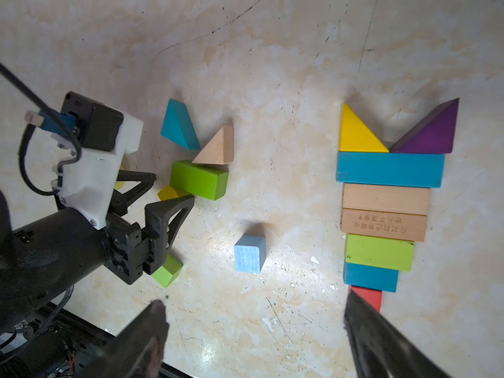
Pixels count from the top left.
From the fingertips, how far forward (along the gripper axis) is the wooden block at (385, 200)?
124 millimeters
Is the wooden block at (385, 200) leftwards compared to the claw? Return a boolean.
false
